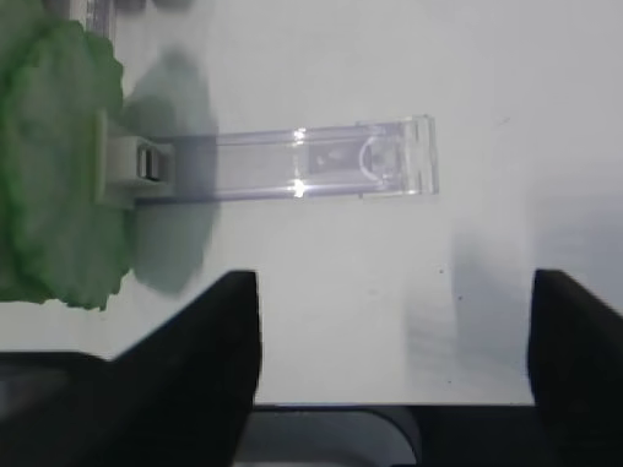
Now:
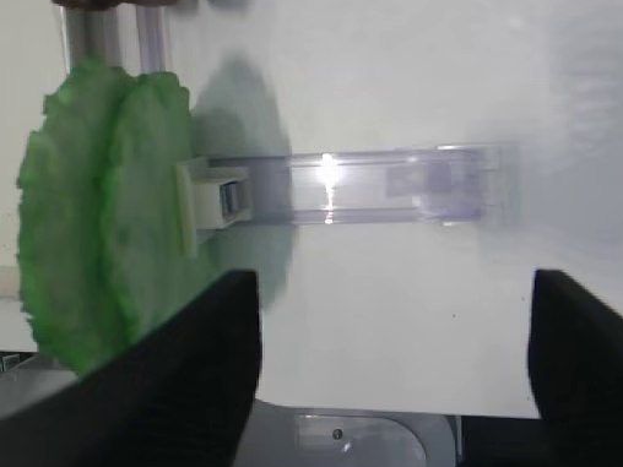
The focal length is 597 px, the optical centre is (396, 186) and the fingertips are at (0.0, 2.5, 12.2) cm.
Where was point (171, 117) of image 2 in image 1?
[99, 73]
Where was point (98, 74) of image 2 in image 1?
[29, 1]
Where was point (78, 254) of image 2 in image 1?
out of view
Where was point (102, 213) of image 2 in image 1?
[7, 98]
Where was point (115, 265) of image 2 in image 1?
[11, 150]
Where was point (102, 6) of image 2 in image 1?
out of view
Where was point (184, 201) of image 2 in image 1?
[99, 147]
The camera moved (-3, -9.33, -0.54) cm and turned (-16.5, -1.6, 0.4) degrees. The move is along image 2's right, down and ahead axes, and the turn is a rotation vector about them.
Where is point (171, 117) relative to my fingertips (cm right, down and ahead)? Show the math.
Match in image 1: (99, 73)
Lens distortion: small
Corrected for the turn = (99, 73) rotated by (16.5, 1.6, -0.4) degrees = (89, -116)
Shift in y = -116 − 117 = -233 px
Pixels from centre = -116 − 186 = -302 px
Depth = (focal length × move down − pixels from centre × move ahead) ÷ shift = (597 × (-9.33) − (-302) × (-0.54)) ÷ (-233) = (-5570.01 − 163.08) ÷ (-233) = -5733.09 ÷ (-233) = 24.6 cm
Right of the camera = (x − centre x) × depth ÷ focal length = (171 − 396) × 24.6 ÷ 597 = -9.3 cm
Down from the camera = (y − centre y) × depth ÷ focal length = (117 − 186) × 24.6 ÷ 597 = -2.8 cm
Offset = (right, down, depth) − fingertips = (-9.3, -2.8, 24.6) − (0.0, 2.5, 12.2) = (-9.3, -5.3, 12.4) cm
Is that point where the fingertips would close? no
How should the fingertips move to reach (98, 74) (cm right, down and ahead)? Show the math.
Match in image 1: (29, 1)
Lens distortion: small
Corrected for the turn = (29, 1) rotated by (16.5, 1.6, -0.4) degrees = (-2, -204)
Shift in y = -204 − 74 = -278 px
Pixels from centre = -204 − 186 = -390 px
Depth = (focal length × move down − pixels from centre × move ahead) ÷ shift = (597 × (-9.33) − (-390) × (-0.54)) ÷ (-278) = (-5570.01 − 210.6) ÷ (-278) = -5780.61 ÷ (-278) = 20.8 cm
Right of the camera ≈ -10.2 cm
Down from the camera ≈ -3.9 cm
Offset = (right, down, depth) − fingertips = (-10.2, -3.9, 20.8) − (0.0, 2.5, 12.2) = (-10.2, -6.4, 8.6) cm
Is that point where the fingertips would close? no
